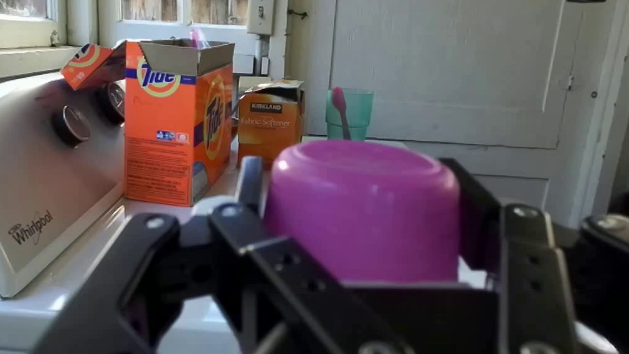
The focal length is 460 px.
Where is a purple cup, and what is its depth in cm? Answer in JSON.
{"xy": [364, 217], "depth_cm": 11.9}
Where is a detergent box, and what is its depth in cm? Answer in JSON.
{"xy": [161, 145], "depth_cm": 61.5}
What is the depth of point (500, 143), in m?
1.267
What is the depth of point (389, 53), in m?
1.235
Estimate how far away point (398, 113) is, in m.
1.267
